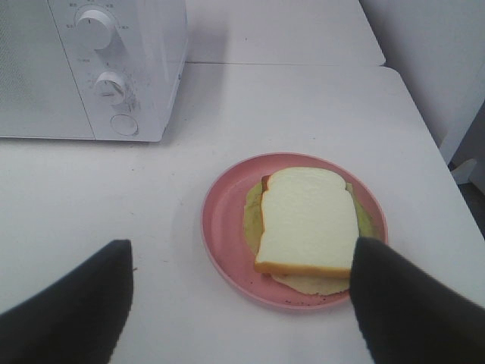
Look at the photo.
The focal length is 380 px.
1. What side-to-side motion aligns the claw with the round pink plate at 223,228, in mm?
left: 16 mm
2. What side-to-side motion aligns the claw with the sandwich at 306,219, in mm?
right: 74 mm
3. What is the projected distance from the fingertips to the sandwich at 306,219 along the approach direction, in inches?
10.0 in
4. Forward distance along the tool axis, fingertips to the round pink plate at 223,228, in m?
0.291 m
